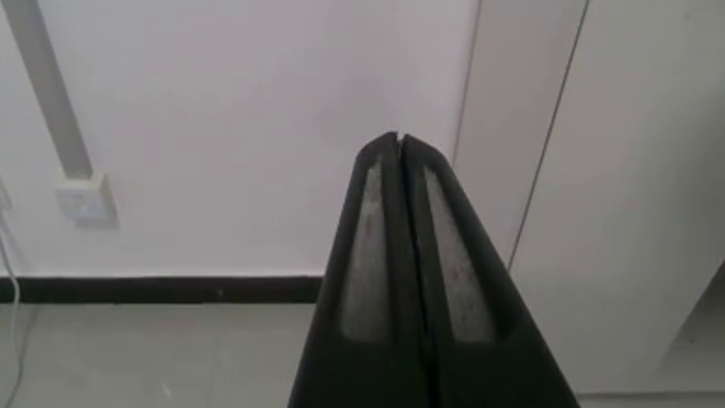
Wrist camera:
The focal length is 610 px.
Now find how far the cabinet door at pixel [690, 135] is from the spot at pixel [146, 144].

67.8 cm.

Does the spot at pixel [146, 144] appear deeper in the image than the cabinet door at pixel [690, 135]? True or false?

True.

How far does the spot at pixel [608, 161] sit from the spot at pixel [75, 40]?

63.2 cm.

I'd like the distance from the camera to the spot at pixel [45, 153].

86.8 cm.

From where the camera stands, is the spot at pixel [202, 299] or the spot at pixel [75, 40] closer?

The spot at pixel [75, 40].

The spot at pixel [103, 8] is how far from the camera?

72.0 cm.

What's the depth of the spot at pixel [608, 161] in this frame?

55.6 cm.

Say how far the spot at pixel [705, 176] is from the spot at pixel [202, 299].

82.2 cm.

